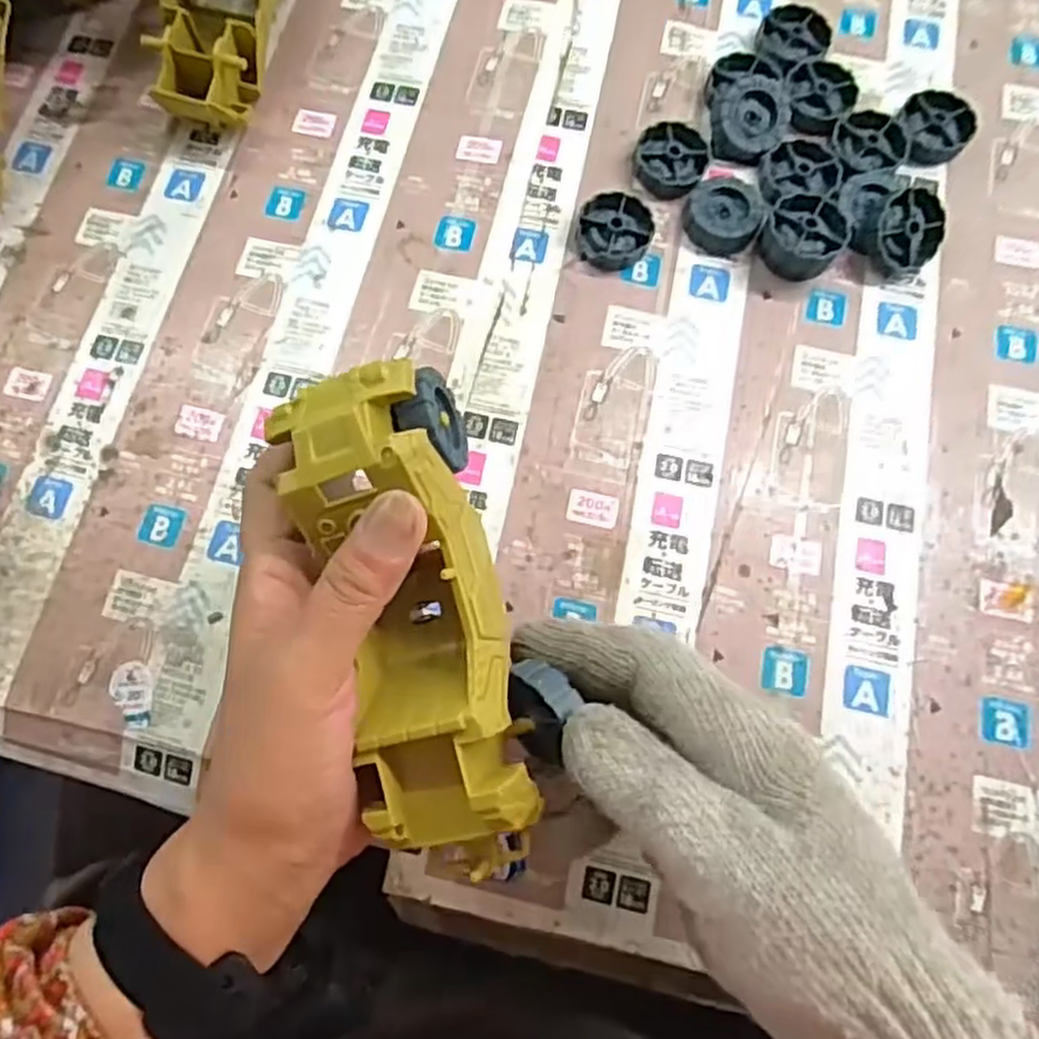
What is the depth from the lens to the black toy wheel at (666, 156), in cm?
42.0
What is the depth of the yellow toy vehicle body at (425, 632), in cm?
27.0
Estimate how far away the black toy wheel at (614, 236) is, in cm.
40.7
